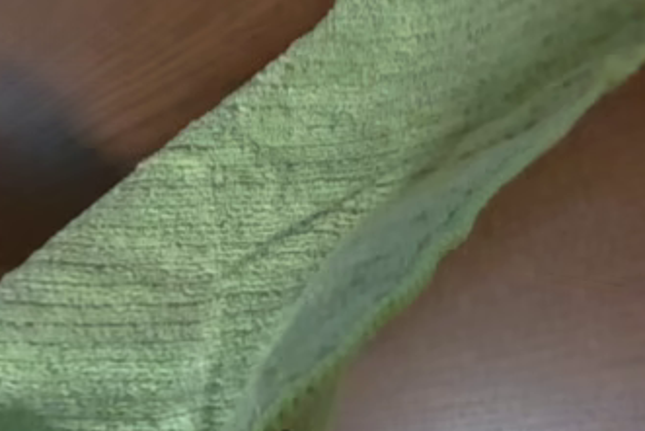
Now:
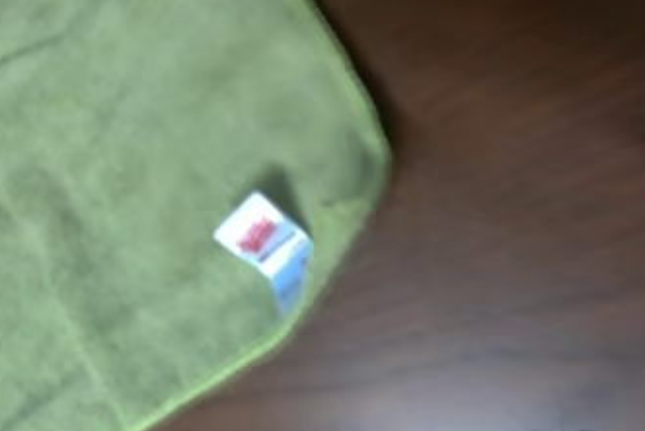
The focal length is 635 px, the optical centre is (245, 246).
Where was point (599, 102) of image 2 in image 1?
out of view
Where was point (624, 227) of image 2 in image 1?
out of view
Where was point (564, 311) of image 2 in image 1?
out of view
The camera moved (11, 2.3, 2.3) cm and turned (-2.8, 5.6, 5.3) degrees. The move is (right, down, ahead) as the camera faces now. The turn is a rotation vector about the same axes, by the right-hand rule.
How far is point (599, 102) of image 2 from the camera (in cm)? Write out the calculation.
Match in image 1: out of view, so can't triangulate
Depth by eye: about 15.0 cm
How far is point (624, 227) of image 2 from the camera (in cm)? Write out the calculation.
Match in image 1: out of view, so can't triangulate
Depth by eye: about 15.1 cm
